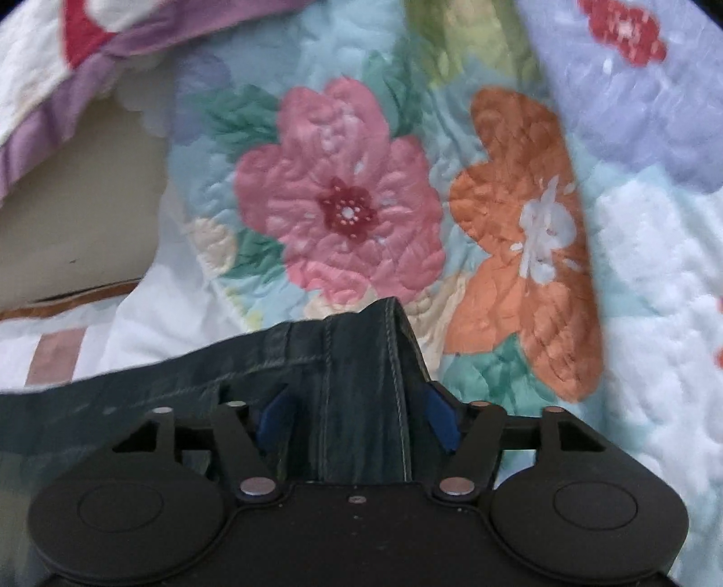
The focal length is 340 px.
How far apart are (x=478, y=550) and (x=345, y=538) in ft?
0.07

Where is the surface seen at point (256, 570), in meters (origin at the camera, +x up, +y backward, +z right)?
(-0.037, -0.036, -0.015)

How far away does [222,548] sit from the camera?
37mm

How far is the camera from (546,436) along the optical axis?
0.07 metres

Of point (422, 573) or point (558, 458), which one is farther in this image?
point (558, 458)

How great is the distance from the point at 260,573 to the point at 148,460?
0.121 feet

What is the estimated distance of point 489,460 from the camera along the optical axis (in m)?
0.07

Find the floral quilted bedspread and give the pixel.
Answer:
(343, 203)

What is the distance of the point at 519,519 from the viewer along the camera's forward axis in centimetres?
4.3

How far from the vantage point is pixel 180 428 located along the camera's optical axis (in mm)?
78

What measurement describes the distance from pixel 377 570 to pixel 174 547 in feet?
0.10

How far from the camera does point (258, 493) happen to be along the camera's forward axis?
51 mm

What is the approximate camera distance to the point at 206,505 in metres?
0.04

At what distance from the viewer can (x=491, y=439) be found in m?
0.07

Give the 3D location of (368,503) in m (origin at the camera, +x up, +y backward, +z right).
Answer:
(-0.033, -0.052, 0.001)
